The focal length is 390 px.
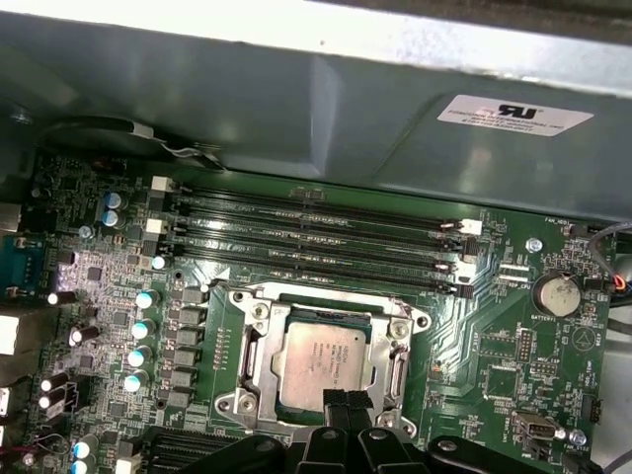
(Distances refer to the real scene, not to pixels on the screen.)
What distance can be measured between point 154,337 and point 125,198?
72mm

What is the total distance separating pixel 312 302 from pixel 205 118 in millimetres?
102

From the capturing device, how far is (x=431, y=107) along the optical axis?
9.2 cm

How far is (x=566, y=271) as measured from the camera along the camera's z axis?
19.9cm

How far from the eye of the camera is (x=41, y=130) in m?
0.150

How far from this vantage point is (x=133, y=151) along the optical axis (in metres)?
0.188

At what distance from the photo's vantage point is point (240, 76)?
0.100m

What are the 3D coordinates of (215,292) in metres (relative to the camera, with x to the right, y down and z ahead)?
(-0.050, 0.025, 0.198)

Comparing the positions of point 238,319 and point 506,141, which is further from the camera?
point 238,319

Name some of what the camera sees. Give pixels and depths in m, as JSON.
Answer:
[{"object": "cpu cover", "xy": [399, 367], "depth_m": 0.192}]

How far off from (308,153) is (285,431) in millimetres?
134

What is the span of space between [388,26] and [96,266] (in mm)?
196

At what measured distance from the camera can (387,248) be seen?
7.77 inches

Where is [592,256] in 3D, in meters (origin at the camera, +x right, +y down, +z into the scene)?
(0.144, 0.007, 0.200)

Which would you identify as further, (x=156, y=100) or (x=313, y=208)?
(x=313, y=208)

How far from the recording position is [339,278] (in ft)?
0.648

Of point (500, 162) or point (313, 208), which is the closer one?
point (500, 162)

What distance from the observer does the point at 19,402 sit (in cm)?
19.0
